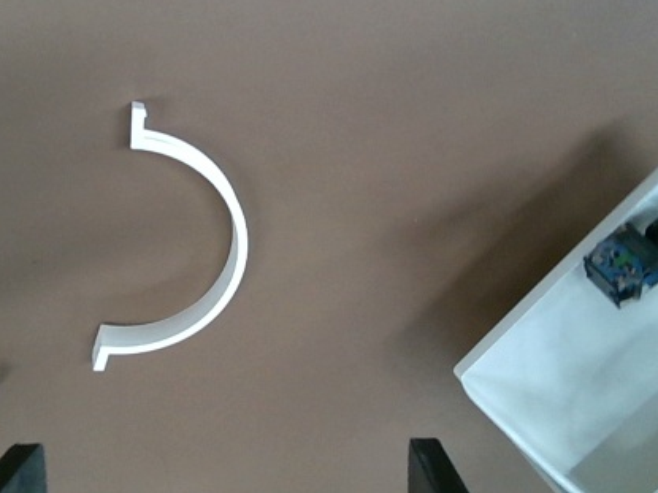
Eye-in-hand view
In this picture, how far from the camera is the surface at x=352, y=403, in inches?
21.6 inches
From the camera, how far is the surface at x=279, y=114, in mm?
420 millimetres
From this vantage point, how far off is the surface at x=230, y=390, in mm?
505 millimetres
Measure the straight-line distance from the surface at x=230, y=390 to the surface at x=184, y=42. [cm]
27.9 centimetres
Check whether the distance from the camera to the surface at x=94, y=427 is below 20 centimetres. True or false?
False
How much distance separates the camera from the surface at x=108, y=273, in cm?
43.0 centimetres
